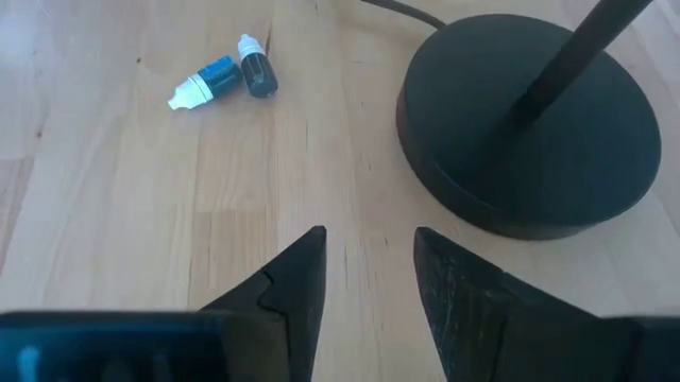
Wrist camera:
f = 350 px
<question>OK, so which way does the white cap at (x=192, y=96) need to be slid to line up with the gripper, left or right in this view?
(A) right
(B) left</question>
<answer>A</answer>
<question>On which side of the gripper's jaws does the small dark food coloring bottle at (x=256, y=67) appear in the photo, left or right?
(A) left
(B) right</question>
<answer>A</answer>
